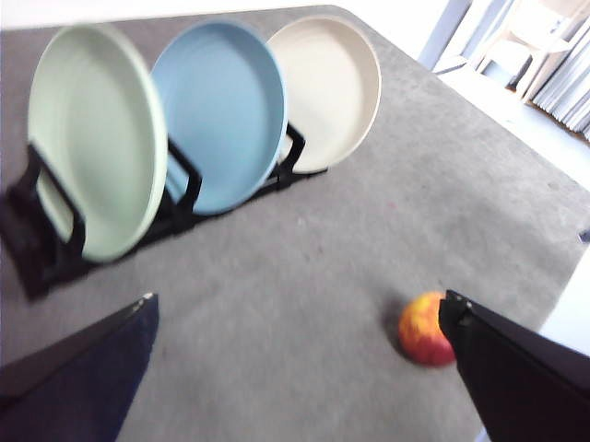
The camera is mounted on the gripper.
> If the goal is to get the apple farther from the photo's vertical midline, should I tap its left or right side?
left
> If the camera rolled a full turn around its lens axis, which side of the image would the rack at [50, 261] be on, left or right?
left
